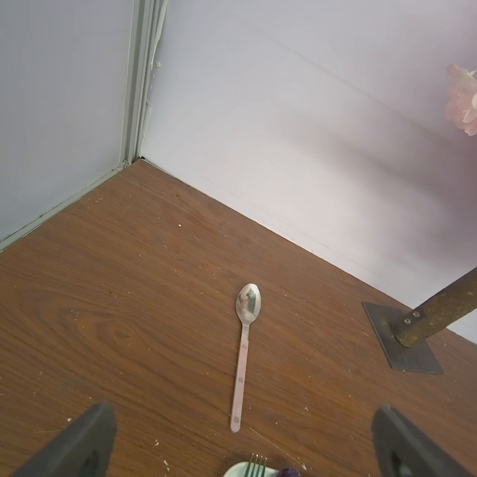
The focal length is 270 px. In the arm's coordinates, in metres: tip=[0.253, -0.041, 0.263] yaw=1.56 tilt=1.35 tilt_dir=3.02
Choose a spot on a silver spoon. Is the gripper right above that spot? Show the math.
Silver spoon: at (247, 306)
Spot straight below the gripper: below the picture
Gap right in the picture ≈ 0.115 m
Gap up in the picture ≈ 0.240 m
Picture right, in the arm's axes = (cos(yaw), sin(yaw)) = (cos(1.56), sin(1.56)) = (0.011, 1.000)
Picture up, in the arm's axes = (-sin(yaw), cos(yaw)) = (-1.000, 0.011)
Move = gap right × picture right + gap up × picture up = 0.115 × (0.011, 1.000) + 0.240 × (-1.000, 0.011) = (-0.239, 0.118) m
Target = tip + move = (0.253, -0.041) + (-0.239, 0.118) = (0.014, 0.077) m
Length of the move = √((-0.239)² + 0.118²) = 0.267 m
Lined up (within 0.02 m)? 0.267 ≥ 0.02, so no
